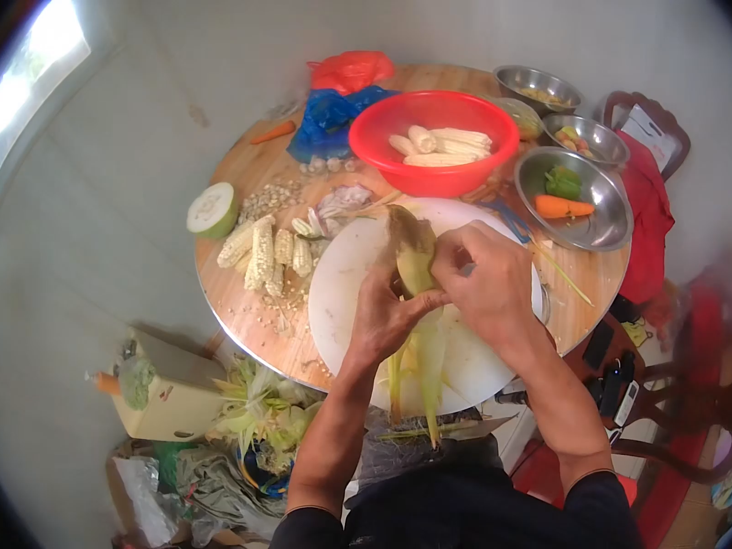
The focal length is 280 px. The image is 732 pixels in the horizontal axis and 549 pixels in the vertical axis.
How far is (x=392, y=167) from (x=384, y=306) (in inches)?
15.17

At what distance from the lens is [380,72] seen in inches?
40.95

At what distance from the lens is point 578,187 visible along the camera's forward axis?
0.505 meters

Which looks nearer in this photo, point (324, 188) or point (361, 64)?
point (324, 188)

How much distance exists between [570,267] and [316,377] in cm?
55.3

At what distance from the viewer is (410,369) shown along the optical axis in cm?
40.2

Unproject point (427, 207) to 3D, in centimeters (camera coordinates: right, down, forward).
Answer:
(12.8, -14.0, 57.1)

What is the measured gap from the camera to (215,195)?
644 mm

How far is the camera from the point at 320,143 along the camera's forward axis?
2.388 feet

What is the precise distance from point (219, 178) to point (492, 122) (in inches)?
34.71

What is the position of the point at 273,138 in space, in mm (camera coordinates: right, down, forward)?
(-349, -505, 925)

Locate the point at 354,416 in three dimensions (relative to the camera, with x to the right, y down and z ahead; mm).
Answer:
(-16, 171, 310)

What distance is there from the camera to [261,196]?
2.400 ft

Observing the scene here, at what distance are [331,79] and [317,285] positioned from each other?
3.082 feet

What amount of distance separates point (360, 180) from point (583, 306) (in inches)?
23.40

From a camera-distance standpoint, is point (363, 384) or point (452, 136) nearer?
point (363, 384)

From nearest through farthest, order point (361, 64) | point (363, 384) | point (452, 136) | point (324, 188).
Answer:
point (363, 384) < point (452, 136) < point (324, 188) < point (361, 64)

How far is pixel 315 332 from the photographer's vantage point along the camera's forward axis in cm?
49.4

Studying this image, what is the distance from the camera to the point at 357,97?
78.9cm

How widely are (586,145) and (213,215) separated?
1034 millimetres

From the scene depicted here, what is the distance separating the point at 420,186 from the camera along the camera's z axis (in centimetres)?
58.9

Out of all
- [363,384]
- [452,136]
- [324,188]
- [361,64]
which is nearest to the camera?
[363,384]
